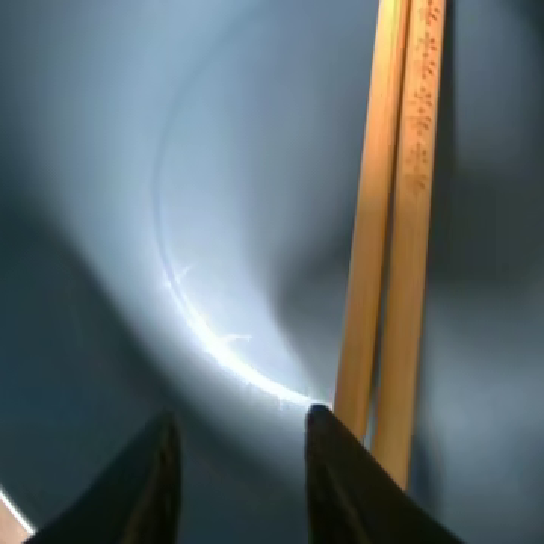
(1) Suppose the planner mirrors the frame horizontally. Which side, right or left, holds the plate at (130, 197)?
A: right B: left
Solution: A
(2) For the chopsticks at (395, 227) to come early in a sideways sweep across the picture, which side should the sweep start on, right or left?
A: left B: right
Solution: B
